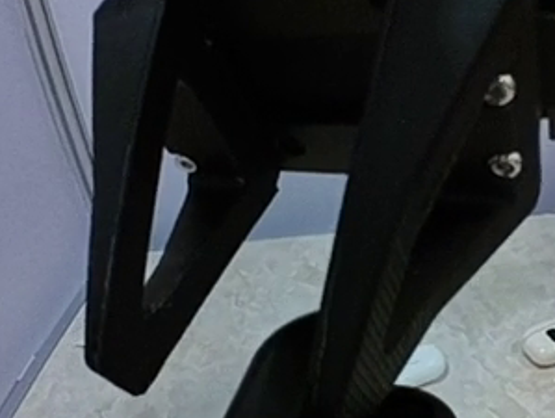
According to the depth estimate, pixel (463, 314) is 61.0 cm from the camera.
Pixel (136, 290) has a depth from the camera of 11.9 cm.
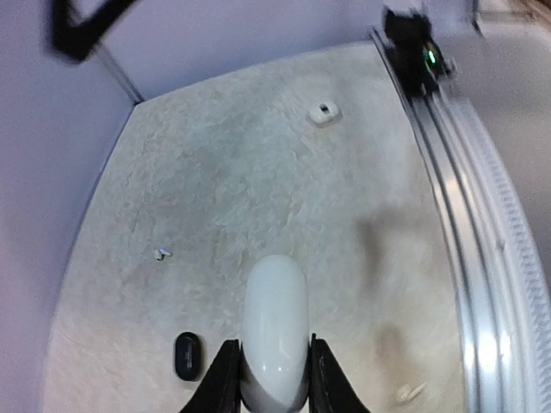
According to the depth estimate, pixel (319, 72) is 59.6 cm from the camera.
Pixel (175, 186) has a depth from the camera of 53.8 cm.
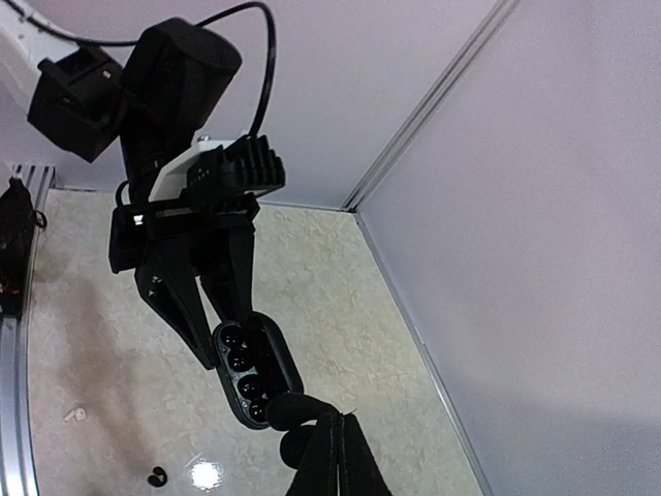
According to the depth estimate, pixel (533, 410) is 52.4 cm from the camera.
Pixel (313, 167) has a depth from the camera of 80.0 cm.
